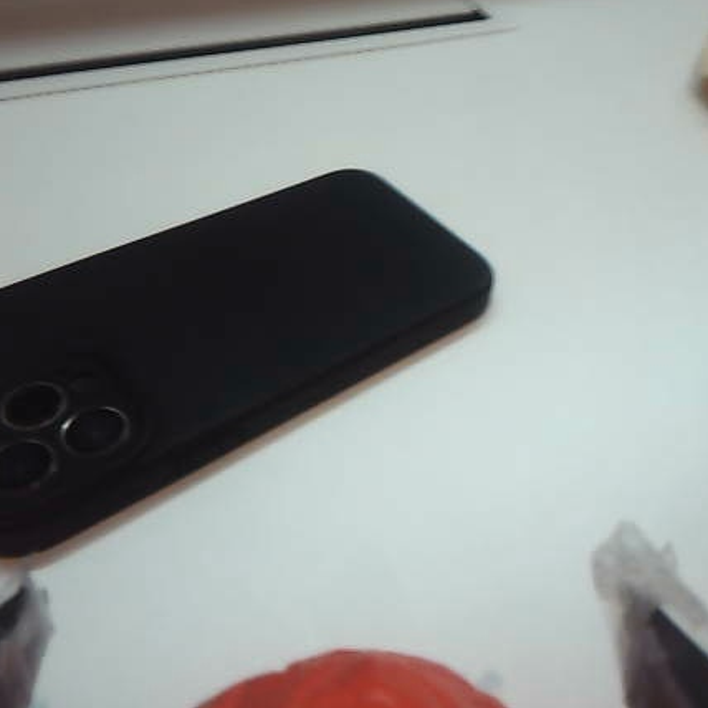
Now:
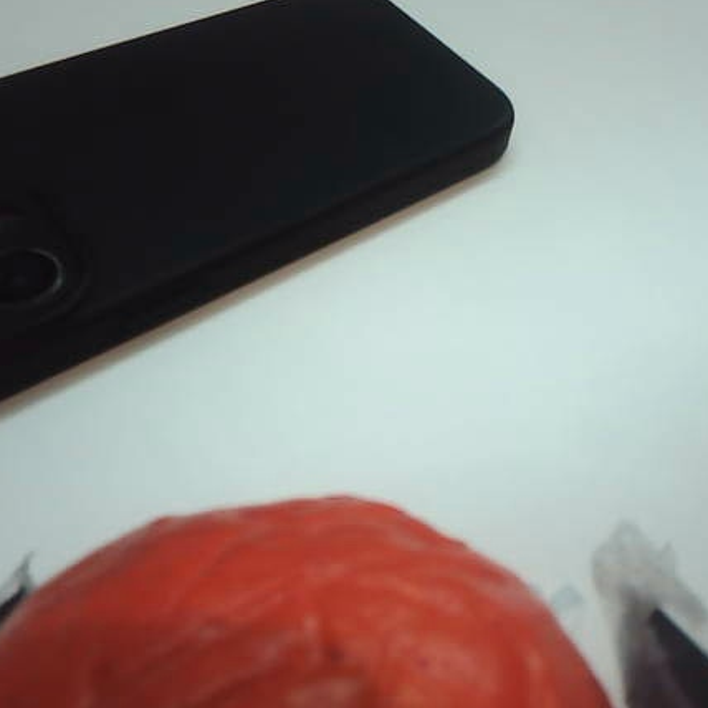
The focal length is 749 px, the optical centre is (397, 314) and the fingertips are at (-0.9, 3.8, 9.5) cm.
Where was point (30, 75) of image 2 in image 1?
[95, 260]
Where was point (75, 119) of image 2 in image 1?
[134, 297]
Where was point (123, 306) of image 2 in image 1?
[177, 451]
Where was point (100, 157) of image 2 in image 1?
[155, 328]
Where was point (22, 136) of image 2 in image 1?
[91, 313]
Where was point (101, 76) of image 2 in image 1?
[154, 260]
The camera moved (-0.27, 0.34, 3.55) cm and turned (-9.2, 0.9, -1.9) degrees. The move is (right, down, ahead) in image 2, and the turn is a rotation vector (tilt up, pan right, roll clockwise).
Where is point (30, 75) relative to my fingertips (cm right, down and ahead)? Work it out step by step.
Match in image 1: (95, 260)
Lens distortion: small
Without the rotation = (95, 260) rotated by (9.2, -0.9, 1.9) degrees = (77, 125)
Parallax in y = 125 - 75 = 50 px
Pixels from centre = 125 - 314 = -189 px
Depth = (focal length * move down - pixels from centre * move ahead) / parallax = (749 * 0.34 - (-189) * 3.55) / 50 = (254.66 - (-670.95)) / 50 = 925.61 / 50 = 18.5 cm
Right of the camera = (x - centre x) * depth / focal length = (30 - 397) * 18.5 / 749 = -9.1 cm
Down from the camera = (y - centre y) * depth / focal length = (75 - 314) * 18.5 / 749 = -5.9 cm
From the fingertips = (right, down, depth) - fingertips = (-9.1, -5.9, 18.5) - (-0.9, 3.8, 9.5) = (-8.2, -9.7, 9.0) cm
Would the fingertips close on that exact spot? no
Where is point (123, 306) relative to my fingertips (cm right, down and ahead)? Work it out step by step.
Match in image 1: (177, 451)
Lens distortion: small
Without the rotation = (177, 451) rotated by (9.2, -0.9, 1.9) degrees = (165, 322)
Parallax in x = 165 - 123 = 42 px
Pixels from centre = 165 - 397 = -232 px
Depth = (focal length * move right - pixels from centre * move ahead) / parallax = (749 * (-0.27) - (-232) * 3.55) / 42 = (-202.23 - (-823.6)) / 42 = 621.37 / 42 = 14.8 cm
Right of the camera = (x - centre x) * depth / focal length = (123 - 397) * 14.8 / 749 = -5.4 cm
Down from the camera = (y - centre y) * depth / focal length = (306 - 314) * 14.8 / 749 = -0.2 cm
From the fingertips = (right, down, depth) - fingertips = (-5.4, -0.2, 14.8) - (-0.9, 3.8, 9.5) = (-4.5, -4.0, 5.3) cm
Would the fingertips close on that exact spot? no
